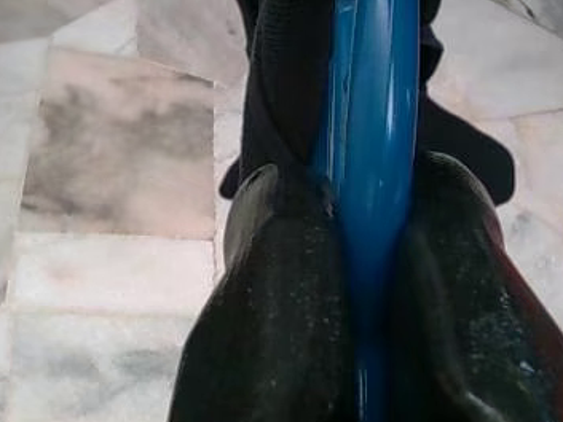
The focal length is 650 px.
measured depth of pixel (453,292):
6.3 cm
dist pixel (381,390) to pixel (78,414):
87.2 cm
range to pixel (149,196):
99.0 cm
